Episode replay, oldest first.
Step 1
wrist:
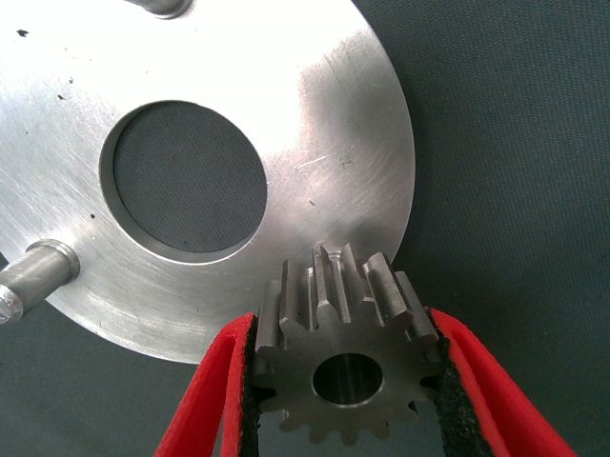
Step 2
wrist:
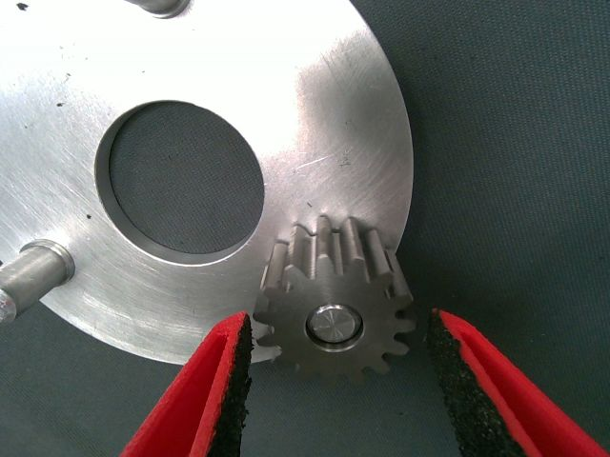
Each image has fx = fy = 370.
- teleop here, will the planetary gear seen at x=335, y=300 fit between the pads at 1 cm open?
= no
